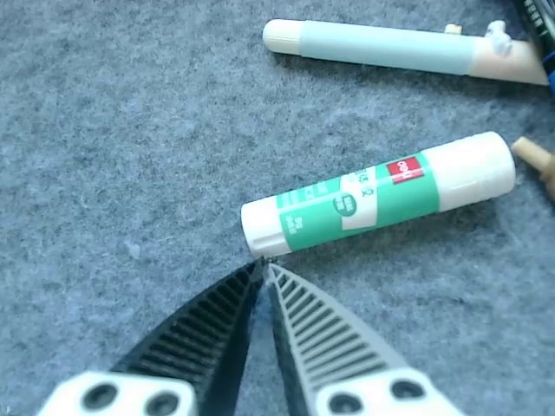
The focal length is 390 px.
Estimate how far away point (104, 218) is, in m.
0.170
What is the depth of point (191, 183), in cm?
16.6
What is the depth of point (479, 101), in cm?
15.2
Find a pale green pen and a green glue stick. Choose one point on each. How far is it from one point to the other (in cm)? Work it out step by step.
Pale green pen: at (403, 49), depth ≈ 14.9 cm
Green glue stick: at (377, 195), depth ≈ 13.7 cm
Gap in the image plane ≈ 5.7 cm
Depth gap = 14.9 - 13.7 = 1.2 cm
Distance = sqrt(gap in the image plane^2 + depth gap^2) = sqrt(5.7^2 + 1.2^2) = 5.8 cm
